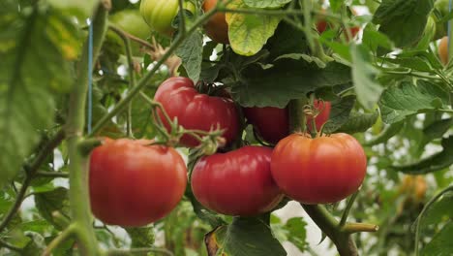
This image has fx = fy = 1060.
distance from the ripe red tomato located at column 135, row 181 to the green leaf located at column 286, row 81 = 30.7 cm.
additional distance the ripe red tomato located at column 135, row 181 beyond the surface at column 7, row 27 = 13.6 cm.
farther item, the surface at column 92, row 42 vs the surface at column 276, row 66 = The surface at column 276, row 66.
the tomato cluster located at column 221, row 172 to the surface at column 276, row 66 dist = 13.6 cm.
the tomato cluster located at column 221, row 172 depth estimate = 115.2 cm.
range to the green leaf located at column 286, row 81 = 116.7 cm.
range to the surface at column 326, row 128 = 119.9 cm.
